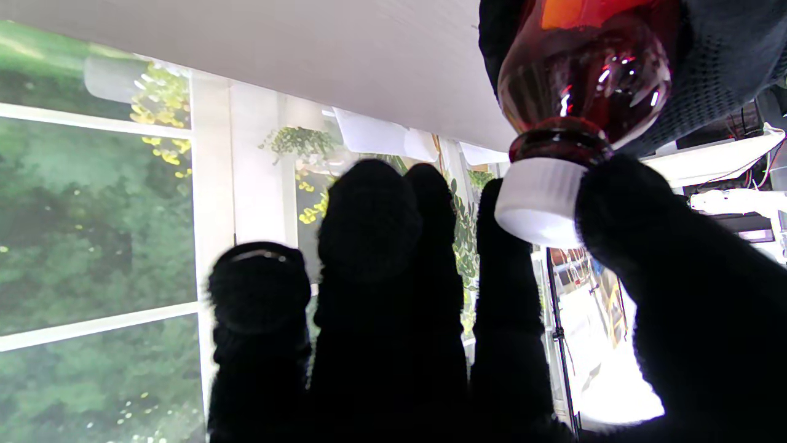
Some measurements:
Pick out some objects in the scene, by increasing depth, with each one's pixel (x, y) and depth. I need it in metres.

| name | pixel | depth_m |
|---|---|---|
| white window frame | [209, 135] | 0.424 |
| green potted plant | [465, 248] | 0.887 |

